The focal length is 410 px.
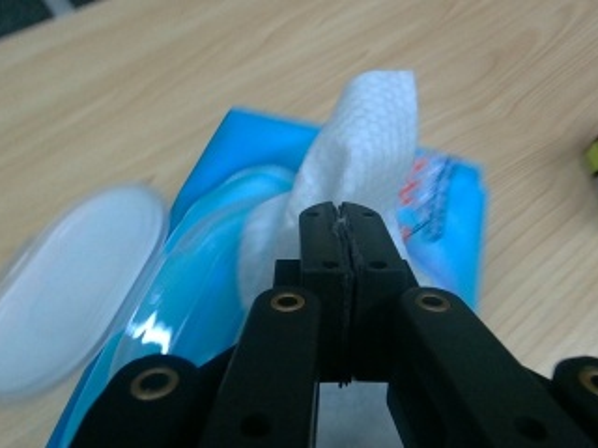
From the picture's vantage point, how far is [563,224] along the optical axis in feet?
0.712

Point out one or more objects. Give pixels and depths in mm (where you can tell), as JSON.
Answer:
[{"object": "white wipe", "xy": [370, 140]}, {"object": "pack", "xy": [455, 224], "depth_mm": 150}]

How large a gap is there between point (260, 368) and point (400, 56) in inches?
11.21

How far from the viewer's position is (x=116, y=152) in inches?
9.88

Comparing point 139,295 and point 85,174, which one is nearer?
point 139,295

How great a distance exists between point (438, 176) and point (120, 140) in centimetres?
19.8

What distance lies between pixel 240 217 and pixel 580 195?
20.1 cm

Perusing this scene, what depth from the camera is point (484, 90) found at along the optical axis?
271 mm

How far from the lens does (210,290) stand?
0.117 meters

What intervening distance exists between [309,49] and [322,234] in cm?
24.4

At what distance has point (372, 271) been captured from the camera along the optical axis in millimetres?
77

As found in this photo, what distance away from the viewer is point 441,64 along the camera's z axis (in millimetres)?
286

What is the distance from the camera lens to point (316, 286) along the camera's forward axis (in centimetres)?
7.9

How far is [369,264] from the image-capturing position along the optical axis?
7.9 cm

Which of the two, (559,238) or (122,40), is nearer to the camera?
(559,238)

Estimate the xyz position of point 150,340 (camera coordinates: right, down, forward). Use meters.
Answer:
(-0.045, 0.035, 0.121)

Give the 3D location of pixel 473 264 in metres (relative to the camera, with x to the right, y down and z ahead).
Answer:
(0.063, 0.014, 0.146)

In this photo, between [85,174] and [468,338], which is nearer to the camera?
[468,338]
